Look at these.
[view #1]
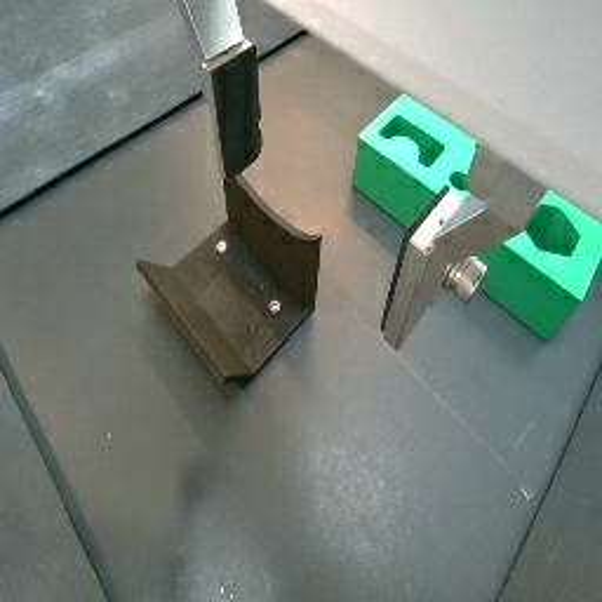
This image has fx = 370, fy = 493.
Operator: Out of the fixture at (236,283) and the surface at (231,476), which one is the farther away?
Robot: fixture at (236,283)
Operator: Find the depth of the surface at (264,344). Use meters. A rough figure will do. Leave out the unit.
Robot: 0.32
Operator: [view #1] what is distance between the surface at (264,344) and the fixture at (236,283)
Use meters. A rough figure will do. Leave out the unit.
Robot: 0.06
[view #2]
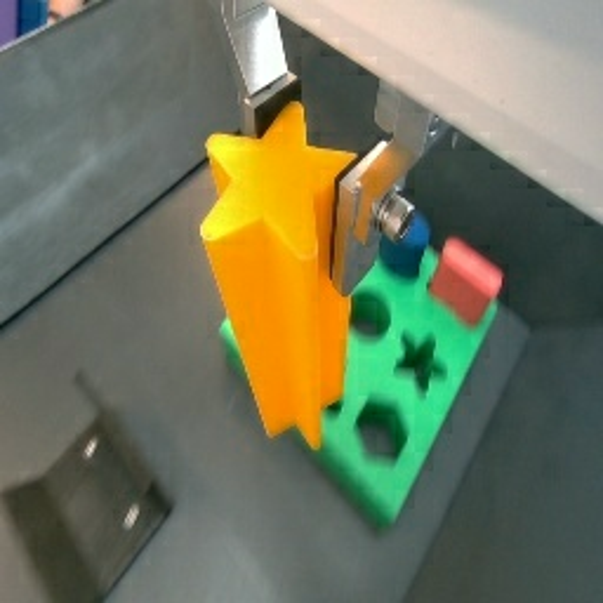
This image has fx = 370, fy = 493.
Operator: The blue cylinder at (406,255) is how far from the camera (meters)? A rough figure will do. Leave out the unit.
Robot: 0.41
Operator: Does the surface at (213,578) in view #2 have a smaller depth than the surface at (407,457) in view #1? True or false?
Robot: False
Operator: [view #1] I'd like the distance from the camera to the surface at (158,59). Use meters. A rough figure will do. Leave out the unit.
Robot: 0.46
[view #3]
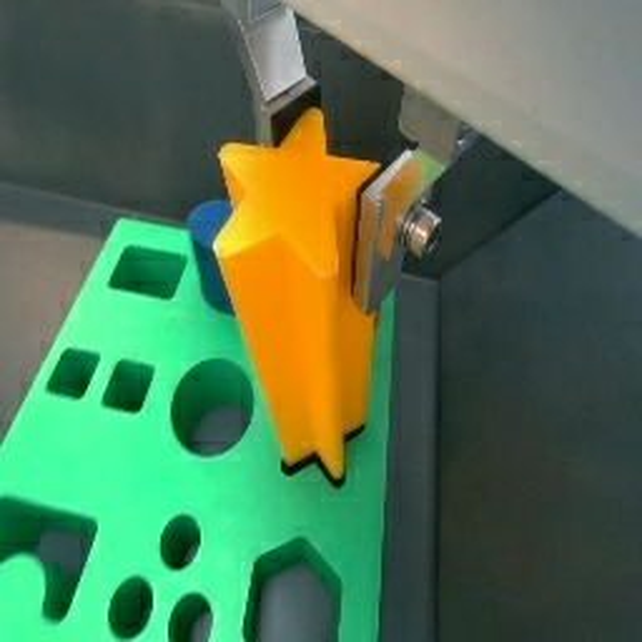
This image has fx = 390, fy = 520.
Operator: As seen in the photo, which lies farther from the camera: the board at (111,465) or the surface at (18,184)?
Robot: surface at (18,184)
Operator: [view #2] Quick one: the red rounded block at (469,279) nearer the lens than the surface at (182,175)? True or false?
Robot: True
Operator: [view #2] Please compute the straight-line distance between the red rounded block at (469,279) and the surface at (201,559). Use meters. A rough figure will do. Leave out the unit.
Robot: 0.34
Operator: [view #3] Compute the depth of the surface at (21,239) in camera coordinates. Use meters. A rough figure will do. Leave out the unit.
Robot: 0.37
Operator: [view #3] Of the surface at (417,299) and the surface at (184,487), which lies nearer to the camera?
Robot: surface at (184,487)
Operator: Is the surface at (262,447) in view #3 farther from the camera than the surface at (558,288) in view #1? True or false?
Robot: False
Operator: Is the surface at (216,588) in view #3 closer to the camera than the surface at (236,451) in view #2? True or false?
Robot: True
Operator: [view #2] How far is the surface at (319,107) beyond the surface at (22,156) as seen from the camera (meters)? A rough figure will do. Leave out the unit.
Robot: 0.10
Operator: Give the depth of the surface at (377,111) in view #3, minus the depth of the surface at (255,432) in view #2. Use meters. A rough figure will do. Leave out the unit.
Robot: -0.10
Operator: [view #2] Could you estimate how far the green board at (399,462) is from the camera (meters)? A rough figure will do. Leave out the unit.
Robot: 0.35
